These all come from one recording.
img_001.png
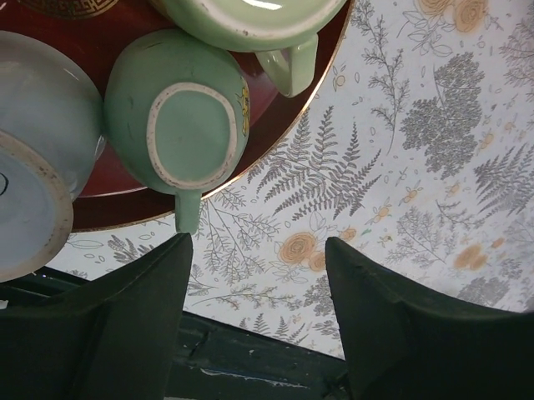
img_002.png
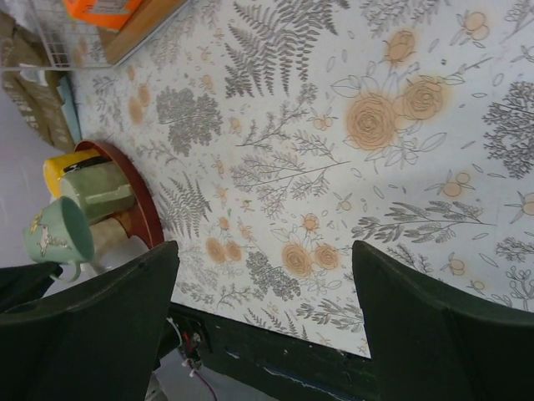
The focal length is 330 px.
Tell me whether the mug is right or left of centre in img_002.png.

left

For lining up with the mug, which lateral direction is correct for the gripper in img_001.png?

left

